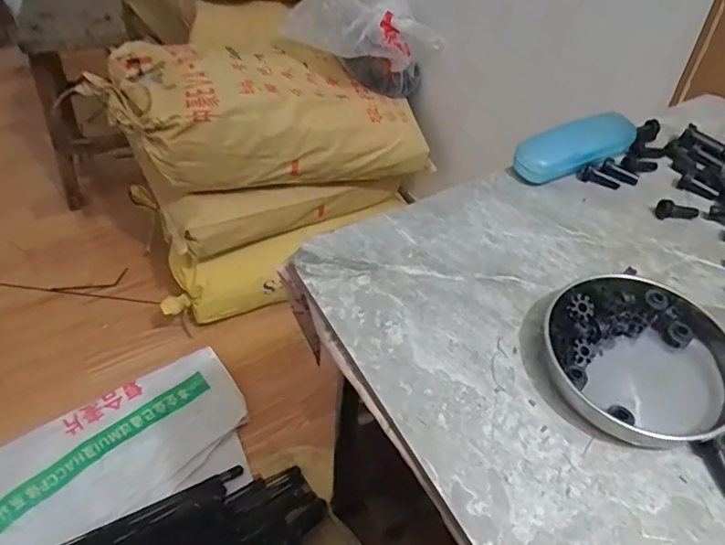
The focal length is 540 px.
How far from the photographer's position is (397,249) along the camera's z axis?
0.489 meters

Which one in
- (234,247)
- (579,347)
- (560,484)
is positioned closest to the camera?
(560,484)

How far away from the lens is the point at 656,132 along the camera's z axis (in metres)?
0.632

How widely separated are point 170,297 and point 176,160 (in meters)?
0.351

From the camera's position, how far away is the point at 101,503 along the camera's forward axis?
3.416 ft

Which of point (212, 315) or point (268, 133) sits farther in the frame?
point (212, 315)

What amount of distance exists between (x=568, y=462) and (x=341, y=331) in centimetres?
18.6

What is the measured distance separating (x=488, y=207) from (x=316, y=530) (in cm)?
75.3

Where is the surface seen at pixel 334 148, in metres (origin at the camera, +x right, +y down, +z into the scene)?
(-0.061, -0.272, 1.193)

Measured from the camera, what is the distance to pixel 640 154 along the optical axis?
23.31 inches

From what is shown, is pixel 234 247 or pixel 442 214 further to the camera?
pixel 234 247

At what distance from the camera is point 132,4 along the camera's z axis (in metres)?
1.607

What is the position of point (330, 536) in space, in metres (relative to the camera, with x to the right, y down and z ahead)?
(-0.061, 0.495, 1.020)

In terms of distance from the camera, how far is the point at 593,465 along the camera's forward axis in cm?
36.5

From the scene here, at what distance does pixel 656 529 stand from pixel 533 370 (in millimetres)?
125

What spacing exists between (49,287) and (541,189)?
1423 millimetres

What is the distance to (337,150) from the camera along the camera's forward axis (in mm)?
1198

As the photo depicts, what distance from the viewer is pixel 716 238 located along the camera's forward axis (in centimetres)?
52.3

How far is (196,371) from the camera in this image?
1.249 metres

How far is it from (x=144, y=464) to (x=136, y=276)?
21.71 inches

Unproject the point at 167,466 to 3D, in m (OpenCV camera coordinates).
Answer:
(-0.400, 0.398, 1.113)

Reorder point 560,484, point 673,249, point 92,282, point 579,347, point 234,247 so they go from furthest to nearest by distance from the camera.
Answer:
point 92,282 > point 234,247 > point 673,249 > point 579,347 > point 560,484

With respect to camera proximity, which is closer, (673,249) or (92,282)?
(673,249)
